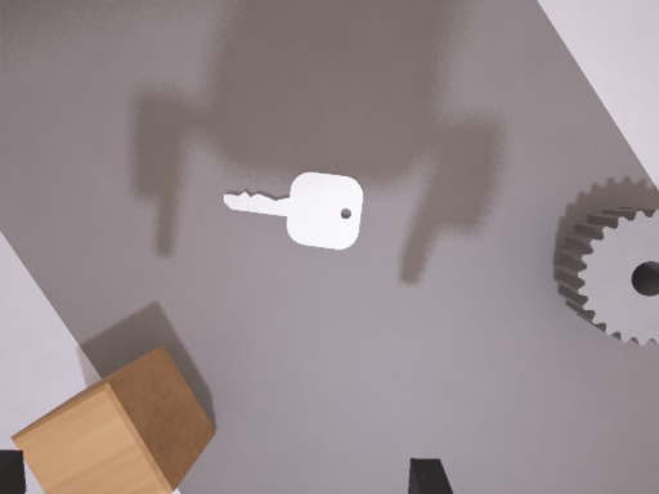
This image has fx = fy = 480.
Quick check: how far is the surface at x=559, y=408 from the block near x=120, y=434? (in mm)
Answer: The straight-line distance between the surface at x=559, y=408 and the block near x=120, y=434 is 145 millimetres.
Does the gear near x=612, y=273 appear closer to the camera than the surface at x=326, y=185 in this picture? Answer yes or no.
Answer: Yes
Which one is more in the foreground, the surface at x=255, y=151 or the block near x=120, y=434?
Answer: Looking at the surface at x=255, y=151 and the block near x=120, y=434, the camera sits closer to the block near x=120, y=434.
